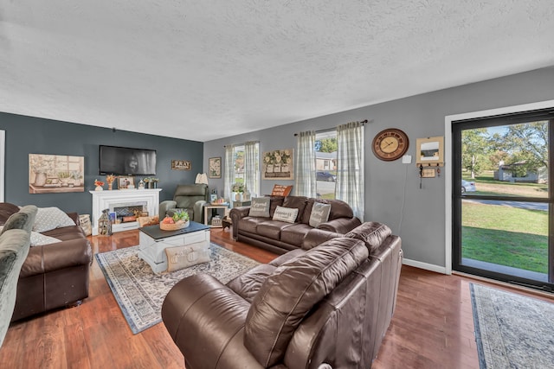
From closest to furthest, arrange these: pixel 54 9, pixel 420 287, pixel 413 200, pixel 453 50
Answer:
pixel 54 9, pixel 453 50, pixel 420 287, pixel 413 200

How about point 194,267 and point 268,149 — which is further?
point 268,149

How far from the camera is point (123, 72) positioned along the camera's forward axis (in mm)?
2338

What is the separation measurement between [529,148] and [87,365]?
461 cm

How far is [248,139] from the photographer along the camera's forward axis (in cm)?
542

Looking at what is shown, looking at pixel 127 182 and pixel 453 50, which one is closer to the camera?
pixel 453 50

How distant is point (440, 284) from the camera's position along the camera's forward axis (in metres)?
2.52

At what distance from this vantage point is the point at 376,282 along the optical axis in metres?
1.20

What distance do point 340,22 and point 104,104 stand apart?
11.9 feet

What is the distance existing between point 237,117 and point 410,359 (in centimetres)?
402

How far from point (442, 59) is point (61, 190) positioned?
6573mm

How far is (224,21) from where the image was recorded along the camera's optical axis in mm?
1606

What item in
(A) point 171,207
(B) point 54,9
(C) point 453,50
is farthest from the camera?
(A) point 171,207

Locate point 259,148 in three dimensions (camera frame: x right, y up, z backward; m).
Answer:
(-0.43, 0.89, -5.18)

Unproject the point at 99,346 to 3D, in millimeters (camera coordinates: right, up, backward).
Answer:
(-1299, -1189, -1552)

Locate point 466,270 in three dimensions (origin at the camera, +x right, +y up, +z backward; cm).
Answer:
(248, -114, -279)

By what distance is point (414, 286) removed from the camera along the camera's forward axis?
248 cm

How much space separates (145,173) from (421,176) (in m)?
5.91

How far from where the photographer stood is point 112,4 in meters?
1.43

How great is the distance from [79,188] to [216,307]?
5.25 meters

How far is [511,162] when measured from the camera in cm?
258

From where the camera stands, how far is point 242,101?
3283mm
